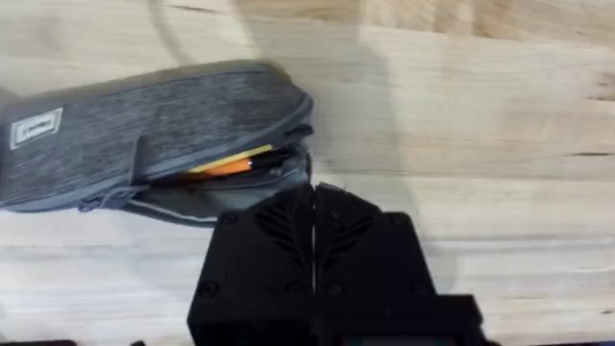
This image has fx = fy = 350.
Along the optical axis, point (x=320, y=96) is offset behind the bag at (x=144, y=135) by 8 centimeters.
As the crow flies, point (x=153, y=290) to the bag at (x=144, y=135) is 25 centimeters.
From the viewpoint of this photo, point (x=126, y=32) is 26 centimeters away.
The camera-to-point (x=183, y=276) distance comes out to 39 centimeters.
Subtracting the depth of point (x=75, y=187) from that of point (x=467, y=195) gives 17 centimeters.
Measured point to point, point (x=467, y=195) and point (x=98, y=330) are 45 centimeters apart.
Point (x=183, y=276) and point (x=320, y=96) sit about 25 centimeters from each other.
